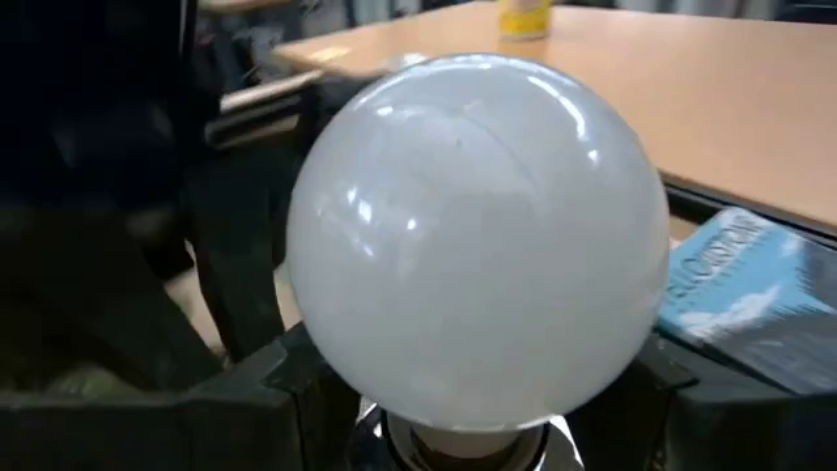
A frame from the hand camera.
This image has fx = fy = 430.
Along the approach direction, how far is the blue book past the fingertips (mm)? Answer in JSON.
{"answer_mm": 99}
In which lateral direction, left or right, does the blue book sit relative to the gripper? Answer in JSON.
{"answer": "right"}
How much space is there between your fingertips and the lightbulb (mm)? Answer in JSON.
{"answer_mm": 56}
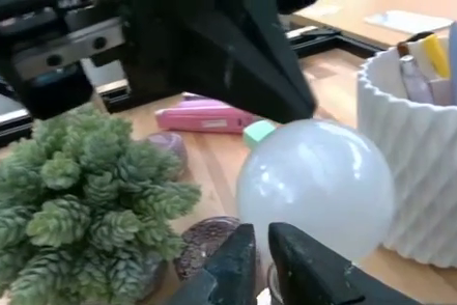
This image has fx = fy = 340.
Along the approach direction, how far is the potted succulent past the fingertips (mm)? Answer in JSON.
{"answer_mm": 44}
In which lateral direction, left or right, does the white lightbulb sit relative to the gripper? Answer in JSON.
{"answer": "right"}
